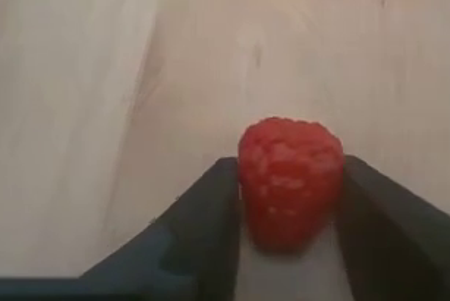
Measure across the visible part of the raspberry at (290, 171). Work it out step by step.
Actual span ≈ 2.9 cm
Edges: (290, 119), (290, 253)
Span in the image = 253 − 119 = 134 px
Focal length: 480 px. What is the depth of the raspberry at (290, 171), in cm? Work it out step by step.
Distance = focal length × actual span / span in the image = 480 × 2.9 / 134 = 10.4 cm
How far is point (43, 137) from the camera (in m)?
0.122
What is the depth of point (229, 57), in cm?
13.2
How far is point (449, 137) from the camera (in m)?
0.118
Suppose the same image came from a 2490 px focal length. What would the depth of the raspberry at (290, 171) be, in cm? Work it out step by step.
Distance = focal length × actual span / span in the image = 2490 × 2.9 / 134 = 53.9 cm
